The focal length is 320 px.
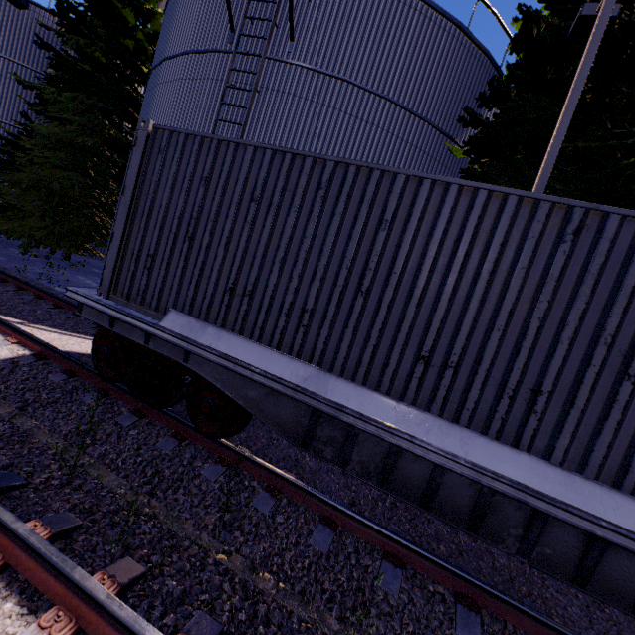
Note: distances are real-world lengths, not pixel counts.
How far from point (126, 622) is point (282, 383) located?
7.09 feet

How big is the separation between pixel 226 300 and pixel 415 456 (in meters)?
2.89

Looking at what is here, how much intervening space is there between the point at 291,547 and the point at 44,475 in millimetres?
2658

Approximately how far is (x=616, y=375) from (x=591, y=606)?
3.14 metres

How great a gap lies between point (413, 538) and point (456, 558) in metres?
0.53

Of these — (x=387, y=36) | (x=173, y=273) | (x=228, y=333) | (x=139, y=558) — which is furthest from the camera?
(x=387, y=36)

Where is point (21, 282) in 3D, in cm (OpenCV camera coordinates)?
(-837, -100, 900)

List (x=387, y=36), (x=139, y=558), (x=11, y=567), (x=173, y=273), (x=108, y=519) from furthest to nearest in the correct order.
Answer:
(x=387, y=36)
(x=173, y=273)
(x=108, y=519)
(x=139, y=558)
(x=11, y=567)

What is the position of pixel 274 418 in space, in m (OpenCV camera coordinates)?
(-0.52, 1.22, 3.83)

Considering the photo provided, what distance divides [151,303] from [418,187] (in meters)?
3.81

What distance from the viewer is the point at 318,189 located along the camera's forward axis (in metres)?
3.75

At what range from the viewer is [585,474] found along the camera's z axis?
2913mm

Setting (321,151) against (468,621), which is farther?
(321,151)

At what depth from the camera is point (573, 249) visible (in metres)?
2.97

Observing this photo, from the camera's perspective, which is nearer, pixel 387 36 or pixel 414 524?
pixel 414 524

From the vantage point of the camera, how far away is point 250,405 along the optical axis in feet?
12.9

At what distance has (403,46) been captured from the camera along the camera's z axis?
9.84 meters

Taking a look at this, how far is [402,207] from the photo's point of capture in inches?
137

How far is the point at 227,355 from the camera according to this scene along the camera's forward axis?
3916mm

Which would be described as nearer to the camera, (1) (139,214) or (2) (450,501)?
(2) (450,501)

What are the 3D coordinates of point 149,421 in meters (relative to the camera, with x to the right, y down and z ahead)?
(-2.43, 1.51, 4.62)

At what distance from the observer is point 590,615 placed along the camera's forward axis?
3.66m

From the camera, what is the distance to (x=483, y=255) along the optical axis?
3207 millimetres
